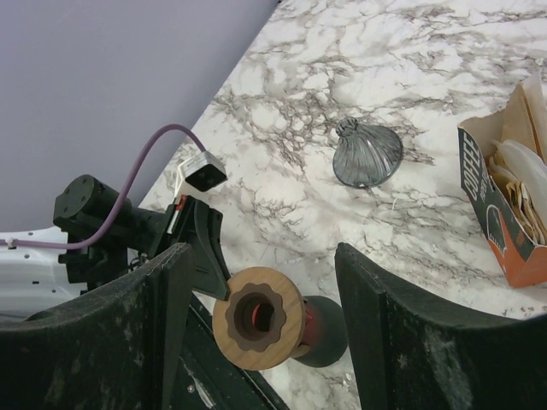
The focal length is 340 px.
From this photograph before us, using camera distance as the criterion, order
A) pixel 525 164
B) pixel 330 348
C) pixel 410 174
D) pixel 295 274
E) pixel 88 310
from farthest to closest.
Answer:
pixel 295 274
pixel 410 174
pixel 330 348
pixel 525 164
pixel 88 310

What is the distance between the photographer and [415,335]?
0.063 metres

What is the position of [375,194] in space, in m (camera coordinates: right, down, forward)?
(0.144, -0.019, 0.486)

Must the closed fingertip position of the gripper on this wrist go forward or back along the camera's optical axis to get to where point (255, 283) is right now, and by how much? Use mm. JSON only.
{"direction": "forward", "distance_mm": 198}

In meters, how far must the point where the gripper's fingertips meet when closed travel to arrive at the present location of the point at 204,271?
0.240

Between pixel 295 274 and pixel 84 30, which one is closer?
pixel 295 274

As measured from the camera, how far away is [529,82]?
9.46 inches

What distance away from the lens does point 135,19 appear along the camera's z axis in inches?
26.73

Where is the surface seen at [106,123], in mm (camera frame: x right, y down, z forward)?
(-370, -183, 724)

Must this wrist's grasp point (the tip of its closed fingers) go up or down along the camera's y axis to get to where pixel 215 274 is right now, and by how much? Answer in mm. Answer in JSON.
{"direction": "down", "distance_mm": 54}

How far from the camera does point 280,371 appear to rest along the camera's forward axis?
459 millimetres

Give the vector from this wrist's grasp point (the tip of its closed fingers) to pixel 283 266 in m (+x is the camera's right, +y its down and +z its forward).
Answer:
(0.017, 0.072, 0.373)

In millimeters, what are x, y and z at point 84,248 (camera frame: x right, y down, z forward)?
(-247, 52, 427)

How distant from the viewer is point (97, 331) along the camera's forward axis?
0.228ft

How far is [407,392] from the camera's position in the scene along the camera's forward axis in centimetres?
7.1

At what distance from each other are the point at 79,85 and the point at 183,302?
70.0 cm

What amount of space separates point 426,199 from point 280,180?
0.804 feet

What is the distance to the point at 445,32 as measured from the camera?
0.529 metres

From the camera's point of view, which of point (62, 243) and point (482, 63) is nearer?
point (62, 243)

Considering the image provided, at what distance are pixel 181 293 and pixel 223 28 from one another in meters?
0.831

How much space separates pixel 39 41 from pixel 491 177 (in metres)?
0.738

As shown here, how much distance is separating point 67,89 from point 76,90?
0.016 meters

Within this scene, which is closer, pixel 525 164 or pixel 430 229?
pixel 525 164

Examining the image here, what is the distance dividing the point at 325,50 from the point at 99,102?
0.479 m

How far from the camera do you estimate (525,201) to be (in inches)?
11.06

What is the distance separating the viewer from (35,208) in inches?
27.65

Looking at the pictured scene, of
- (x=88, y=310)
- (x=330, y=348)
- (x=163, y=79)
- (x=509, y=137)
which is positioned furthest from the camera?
(x=163, y=79)
